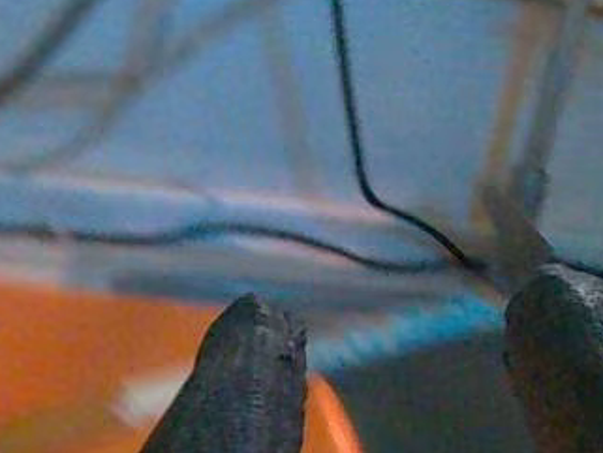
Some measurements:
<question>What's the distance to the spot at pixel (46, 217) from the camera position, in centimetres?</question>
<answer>approx. 47.2 centimetres</answer>
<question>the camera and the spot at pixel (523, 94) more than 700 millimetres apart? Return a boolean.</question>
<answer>false</answer>
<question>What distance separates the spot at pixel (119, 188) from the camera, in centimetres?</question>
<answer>approx. 48.9 centimetres</answer>
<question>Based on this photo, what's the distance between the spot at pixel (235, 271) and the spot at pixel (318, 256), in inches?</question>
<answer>approx. 2.6 inches</answer>
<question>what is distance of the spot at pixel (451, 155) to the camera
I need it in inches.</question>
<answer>approx. 20.6 inches</answer>
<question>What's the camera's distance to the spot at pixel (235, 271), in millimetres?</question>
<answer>approx. 469 millimetres</answer>
